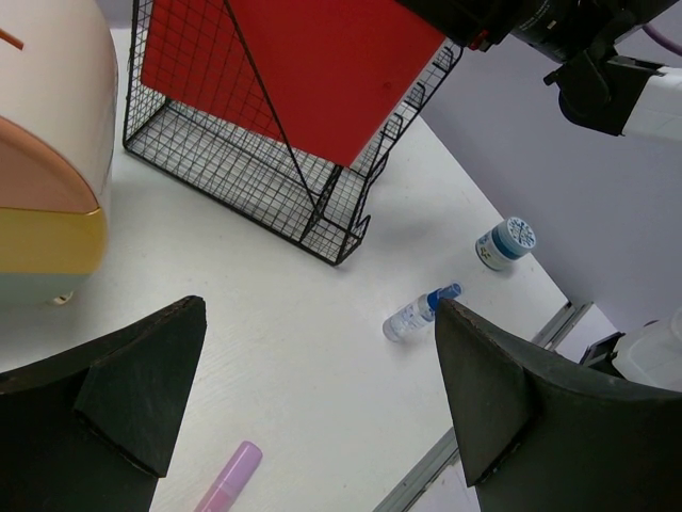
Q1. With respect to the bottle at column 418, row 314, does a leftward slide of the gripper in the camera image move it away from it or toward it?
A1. away from it

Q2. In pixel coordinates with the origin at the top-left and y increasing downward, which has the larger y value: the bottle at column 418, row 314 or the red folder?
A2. the bottle

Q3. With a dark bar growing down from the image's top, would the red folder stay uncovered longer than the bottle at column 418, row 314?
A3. no

